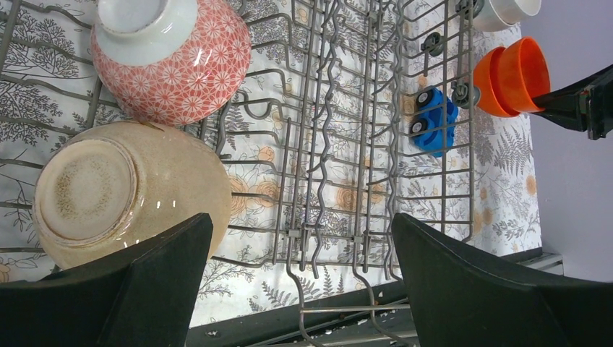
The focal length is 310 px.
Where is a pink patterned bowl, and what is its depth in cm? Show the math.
Pixel: (171, 45)
Edge pixels: (93, 62), (249, 62)
Size in pixels = 249 - 93 = 156 px
True size ≈ 10.3 cm
Depth = focal length * true size / size in pixels = 310 * 10.3 / 156 = 20.5 cm
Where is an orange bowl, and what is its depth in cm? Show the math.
Pixel: (520, 64)
Edge pixels: (522, 38), (522, 111)
Size in pixels = 111 - 38 = 73 px
True size ≈ 10.5 cm
Depth = focal length * true size / size in pixels = 310 * 10.5 / 73 = 44.6 cm
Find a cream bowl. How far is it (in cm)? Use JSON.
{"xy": [133, 176], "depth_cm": 16.2}
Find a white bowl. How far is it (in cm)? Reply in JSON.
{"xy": [488, 22], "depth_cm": 48.8}
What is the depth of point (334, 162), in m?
0.36
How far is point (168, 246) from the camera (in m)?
0.10
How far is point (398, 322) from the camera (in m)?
0.39
